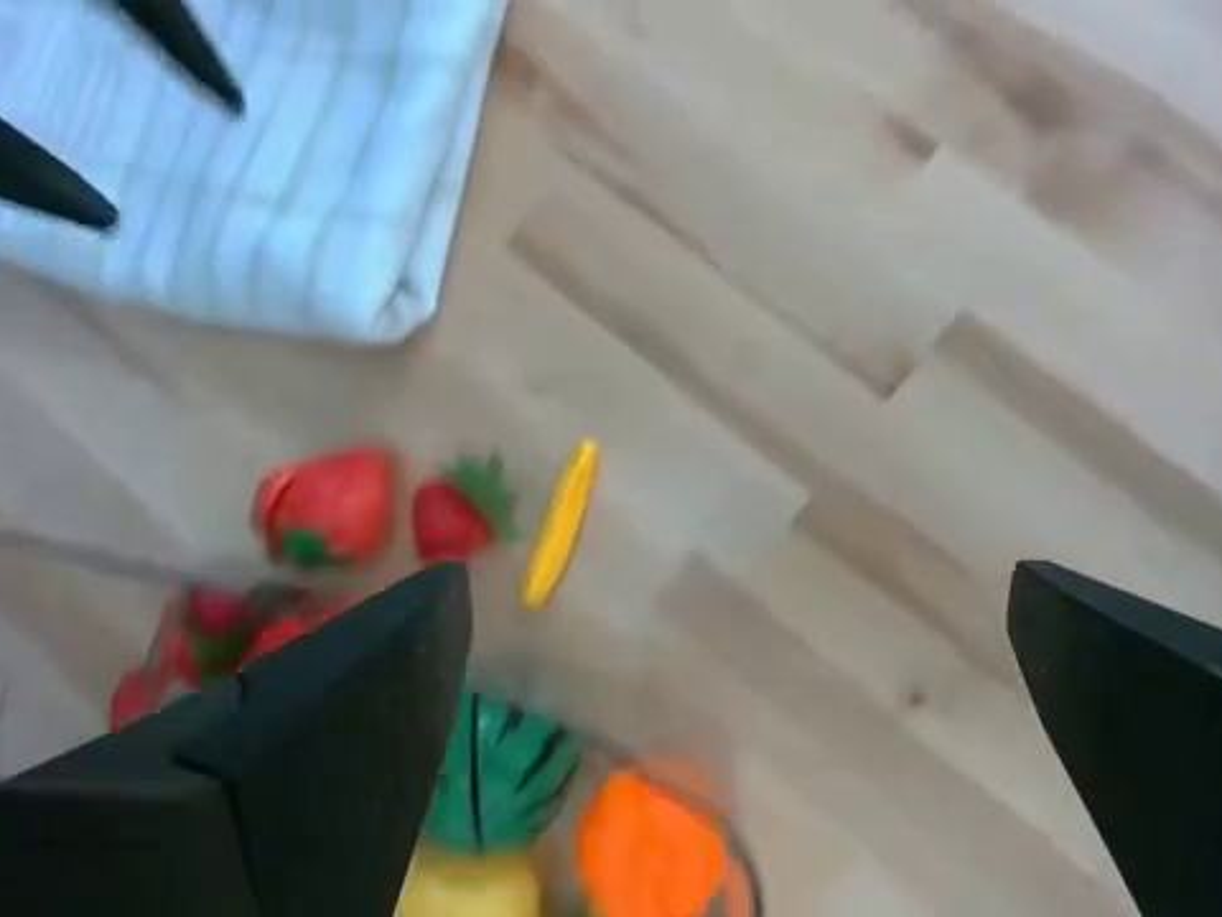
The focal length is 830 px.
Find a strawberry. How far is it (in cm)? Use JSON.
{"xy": [467, 497], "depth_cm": 30.1}
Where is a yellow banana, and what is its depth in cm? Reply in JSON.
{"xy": [568, 508], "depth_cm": 31.2}
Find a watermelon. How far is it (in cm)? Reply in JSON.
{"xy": [512, 762], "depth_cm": 25.7}
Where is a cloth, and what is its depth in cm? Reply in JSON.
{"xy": [286, 205], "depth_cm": 31.0}
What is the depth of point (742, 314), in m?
0.315
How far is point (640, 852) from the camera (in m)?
0.264
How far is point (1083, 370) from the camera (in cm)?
29.6
